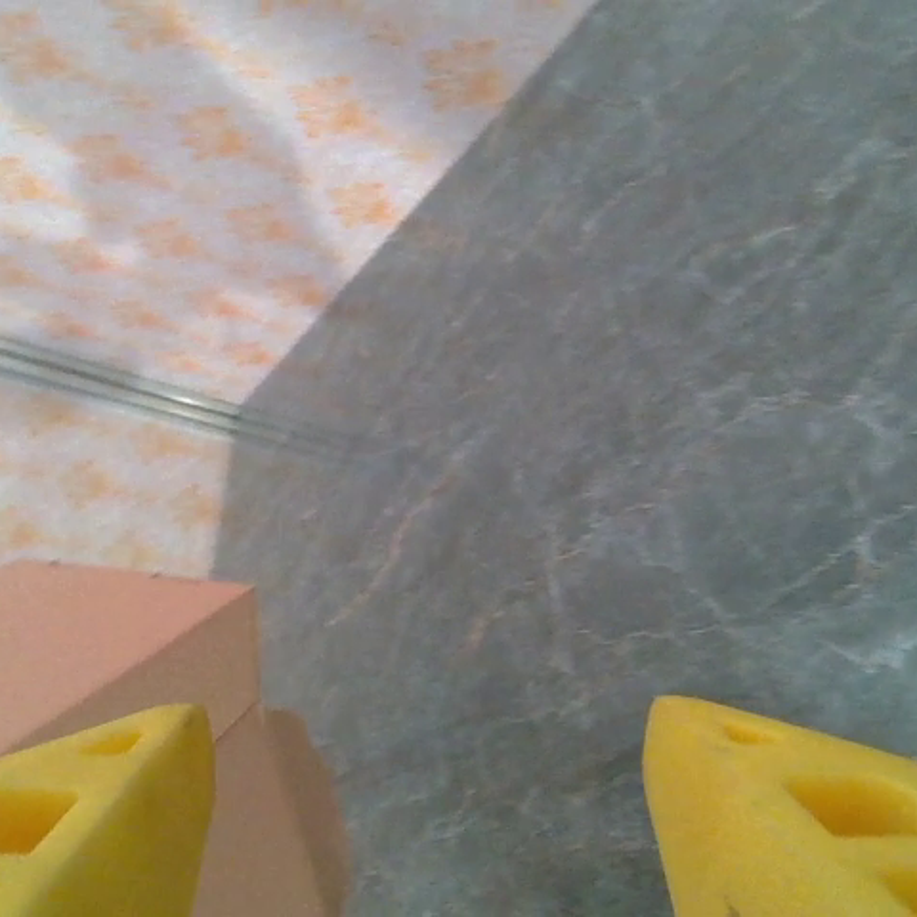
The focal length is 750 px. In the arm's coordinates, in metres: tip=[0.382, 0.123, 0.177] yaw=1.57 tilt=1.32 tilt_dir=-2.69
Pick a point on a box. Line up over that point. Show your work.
Box: pixel (33, 650)
Where the gripper would land: right of the image
Offset right in the image ≈ -0.133 m
Offset up in the image ≈ 0.045 m
Image right, in the arm's axes = (cos(yaw), sin(yaw)) = (cos(1.57), sin(1.57)) = (0.001, 1.000)
Image up, in the arm's axes = (-sin(yaw), cos(yaw)) = (-1.000, 0.001)
Move = offset right × image right + offset up × image up = -0.133 × (0.001, 1.000) + 0.045 × (-1.000, 0.001) = (-0.045, -0.133) m
Goal = tip + move = (0.382, 0.123) + (-0.045, -0.133) = (0.337, -0.010) m
Distance to move = √((-0.045)² + (-0.133)²) = 0.140 m
Lined up before the move (within 0.02 m)? 0.140 ≥ 0.02, so no
